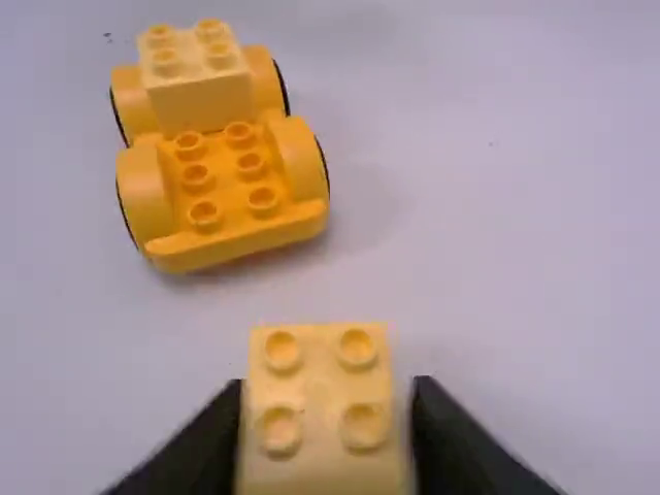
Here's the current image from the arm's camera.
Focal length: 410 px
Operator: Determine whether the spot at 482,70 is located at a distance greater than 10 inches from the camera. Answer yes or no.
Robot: no
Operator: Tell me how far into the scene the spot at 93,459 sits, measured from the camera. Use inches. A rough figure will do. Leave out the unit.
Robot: 4
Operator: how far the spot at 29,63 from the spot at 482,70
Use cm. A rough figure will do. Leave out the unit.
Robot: 23
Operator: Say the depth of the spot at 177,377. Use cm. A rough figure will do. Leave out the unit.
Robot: 11
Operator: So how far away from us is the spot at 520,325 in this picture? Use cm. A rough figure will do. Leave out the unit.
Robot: 12
